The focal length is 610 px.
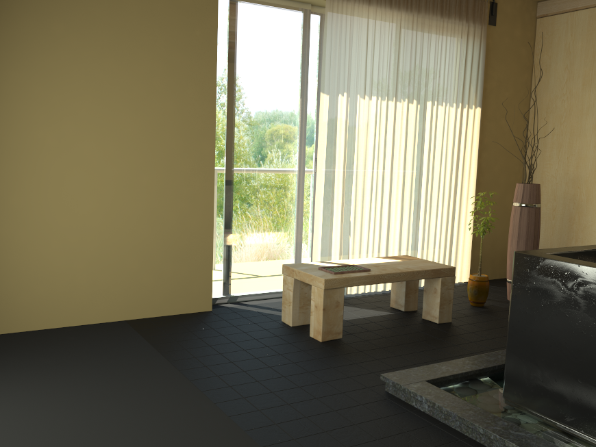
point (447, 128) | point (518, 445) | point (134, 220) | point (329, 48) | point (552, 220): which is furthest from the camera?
point (552, 220)

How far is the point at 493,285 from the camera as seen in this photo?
18.5 feet

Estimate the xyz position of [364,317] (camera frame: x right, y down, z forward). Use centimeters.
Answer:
(47, 68, 438)

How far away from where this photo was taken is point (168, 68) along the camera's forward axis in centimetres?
402

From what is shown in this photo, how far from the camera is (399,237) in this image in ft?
17.1

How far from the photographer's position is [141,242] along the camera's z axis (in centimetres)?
407

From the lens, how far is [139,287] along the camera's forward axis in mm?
4101

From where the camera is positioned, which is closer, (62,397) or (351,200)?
(62,397)

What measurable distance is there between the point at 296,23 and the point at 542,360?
10.2ft

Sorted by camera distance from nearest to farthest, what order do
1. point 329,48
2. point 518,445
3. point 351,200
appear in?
1. point 518,445
2. point 329,48
3. point 351,200

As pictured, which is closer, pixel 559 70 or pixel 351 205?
pixel 351 205

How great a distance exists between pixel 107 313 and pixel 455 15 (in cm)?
375

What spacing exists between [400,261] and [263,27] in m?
2.02

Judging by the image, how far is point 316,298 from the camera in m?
3.81

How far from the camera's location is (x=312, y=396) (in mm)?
2936

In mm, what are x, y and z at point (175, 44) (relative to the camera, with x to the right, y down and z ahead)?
(-816, -1193, 4030)

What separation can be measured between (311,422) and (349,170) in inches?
102

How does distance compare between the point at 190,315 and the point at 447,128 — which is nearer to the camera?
the point at 190,315

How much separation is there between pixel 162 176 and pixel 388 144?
1927 mm

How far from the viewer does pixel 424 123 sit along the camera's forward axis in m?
5.19

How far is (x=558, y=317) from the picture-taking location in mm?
2633

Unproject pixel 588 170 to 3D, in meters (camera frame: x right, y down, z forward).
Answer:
(2.57, -0.47, 5.42)

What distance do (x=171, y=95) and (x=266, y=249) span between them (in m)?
1.42
